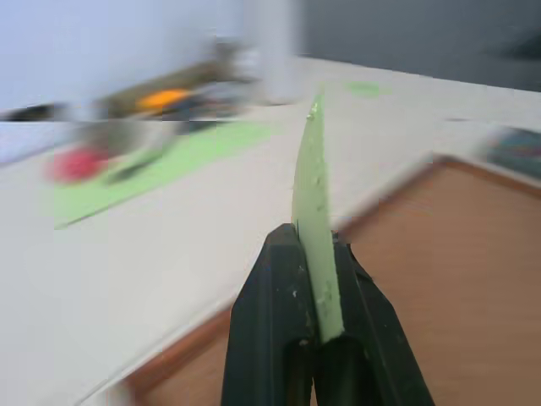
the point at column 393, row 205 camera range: 32 cm
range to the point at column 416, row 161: 40 cm
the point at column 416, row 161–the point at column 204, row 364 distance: 32 cm
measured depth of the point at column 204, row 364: 21 cm
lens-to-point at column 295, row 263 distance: 7 cm
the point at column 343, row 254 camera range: 7 cm
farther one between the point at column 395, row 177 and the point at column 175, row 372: the point at column 395, row 177
